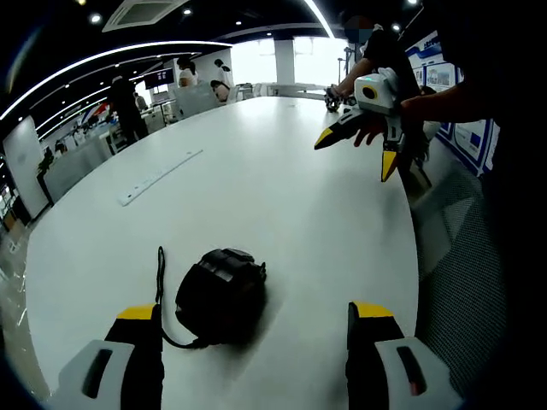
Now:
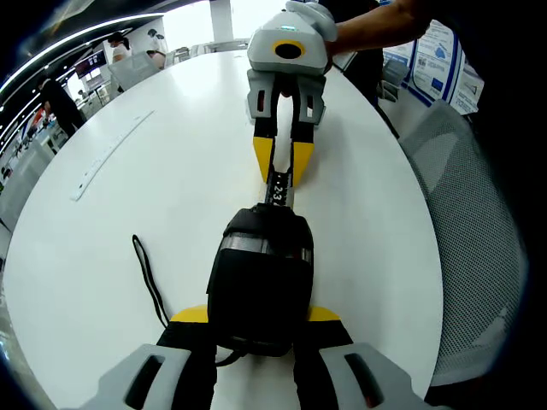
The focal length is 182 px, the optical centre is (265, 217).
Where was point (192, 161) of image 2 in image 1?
[221, 204]
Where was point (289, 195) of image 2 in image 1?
hidden
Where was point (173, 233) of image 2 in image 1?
[190, 253]
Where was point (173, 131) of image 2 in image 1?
[215, 175]
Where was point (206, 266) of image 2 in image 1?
hidden
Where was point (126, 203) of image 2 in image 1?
[164, 221]
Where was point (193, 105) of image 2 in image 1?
[238, 153]
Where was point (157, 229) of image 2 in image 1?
[180, 247]
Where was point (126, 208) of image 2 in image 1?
[163, 225]
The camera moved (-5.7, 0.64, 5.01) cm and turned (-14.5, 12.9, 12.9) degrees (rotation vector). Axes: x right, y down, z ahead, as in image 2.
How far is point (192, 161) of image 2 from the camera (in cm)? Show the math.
Same point in image 1: (221, 204)
Lens distortion: too large to triangulate
Depth by eye ≈ 22.8 cm
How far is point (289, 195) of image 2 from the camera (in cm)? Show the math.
Same point in image 1: hidden, so can't triangulate
Depth by eye ≈ 18.6 cm
